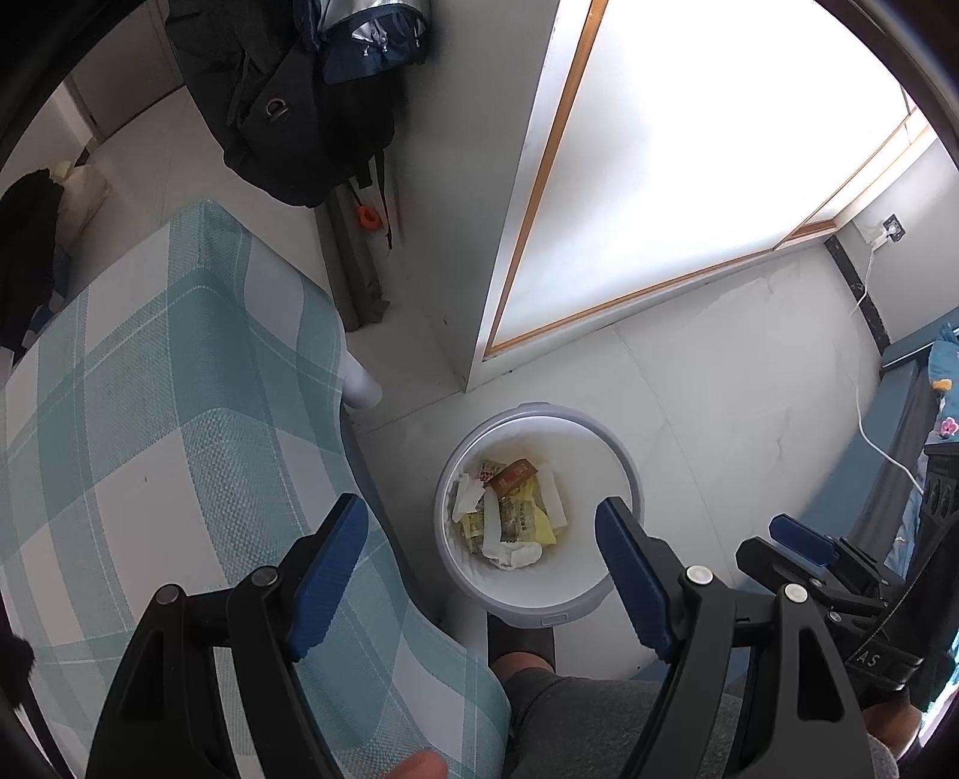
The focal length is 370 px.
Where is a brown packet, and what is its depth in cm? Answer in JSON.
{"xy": [513, 477], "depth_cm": 49.6}
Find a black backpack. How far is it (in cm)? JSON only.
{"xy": [300, 120], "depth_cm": 18.6}
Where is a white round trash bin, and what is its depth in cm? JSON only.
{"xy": [624, 480], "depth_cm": 35.0}
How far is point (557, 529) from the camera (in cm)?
47.1
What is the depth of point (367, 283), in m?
0.59
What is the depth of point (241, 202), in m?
0.64
